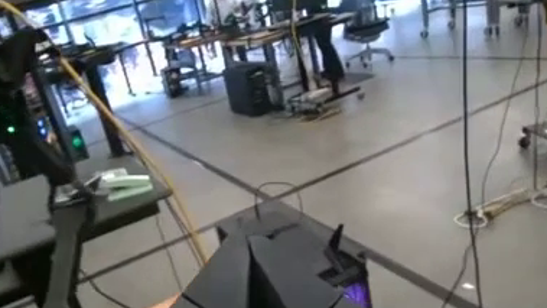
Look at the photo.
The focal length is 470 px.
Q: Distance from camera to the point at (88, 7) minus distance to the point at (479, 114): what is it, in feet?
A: About 4.0 feet.
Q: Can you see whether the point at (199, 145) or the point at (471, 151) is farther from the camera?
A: The point at (199, 145).
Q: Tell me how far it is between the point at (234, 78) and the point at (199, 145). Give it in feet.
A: About 3.5 feet.
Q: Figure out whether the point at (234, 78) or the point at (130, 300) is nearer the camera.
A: The point at (130, 300).
